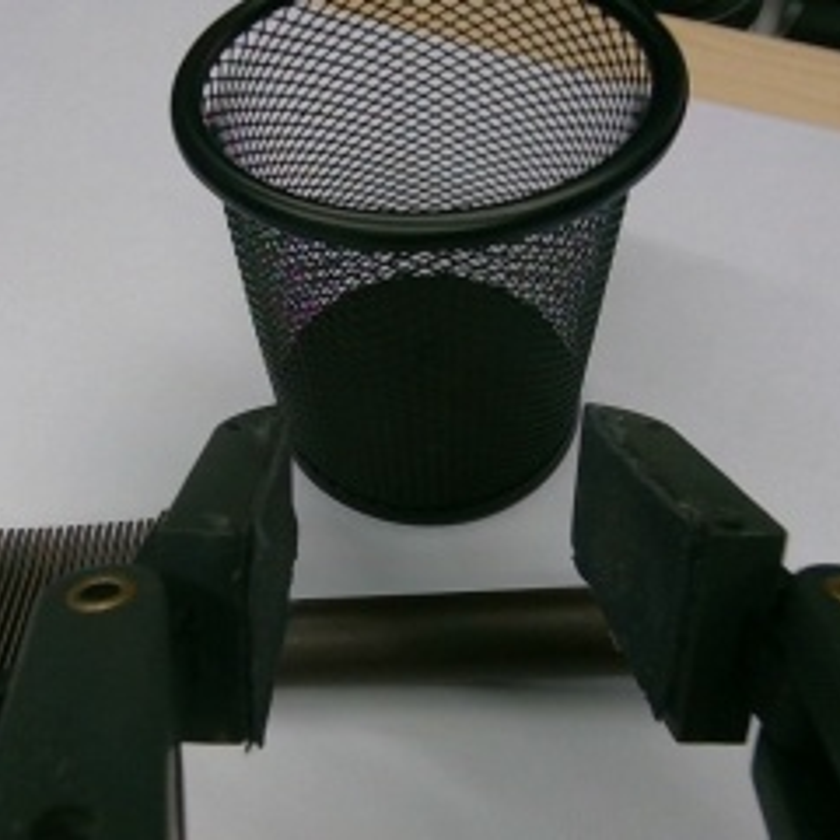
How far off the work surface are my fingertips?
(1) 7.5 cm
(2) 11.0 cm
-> 1
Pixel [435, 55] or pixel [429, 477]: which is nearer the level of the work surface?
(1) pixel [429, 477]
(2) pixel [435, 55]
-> 1
